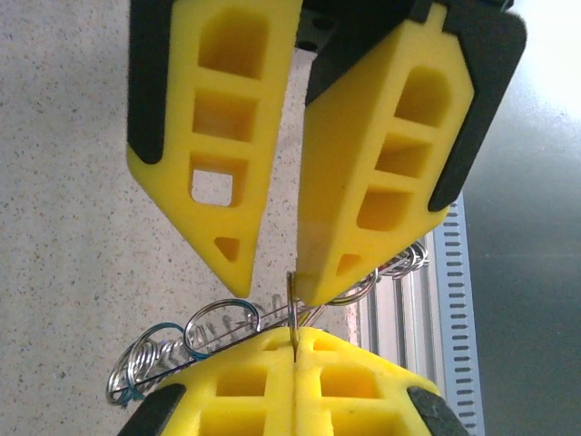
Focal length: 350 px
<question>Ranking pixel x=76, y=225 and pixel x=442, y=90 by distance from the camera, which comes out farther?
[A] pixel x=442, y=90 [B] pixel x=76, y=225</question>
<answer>B</answer>
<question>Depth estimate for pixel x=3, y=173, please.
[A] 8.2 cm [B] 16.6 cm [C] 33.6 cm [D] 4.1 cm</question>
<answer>C</answer>
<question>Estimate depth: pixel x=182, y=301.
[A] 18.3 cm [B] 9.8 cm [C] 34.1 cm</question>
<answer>C</answer>
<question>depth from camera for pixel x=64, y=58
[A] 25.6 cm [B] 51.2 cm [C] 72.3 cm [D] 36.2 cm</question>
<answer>D</answer>
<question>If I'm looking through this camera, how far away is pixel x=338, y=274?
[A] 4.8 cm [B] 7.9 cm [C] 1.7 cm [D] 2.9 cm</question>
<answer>B</answer>
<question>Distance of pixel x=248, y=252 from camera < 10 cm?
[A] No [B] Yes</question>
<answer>B</answer>
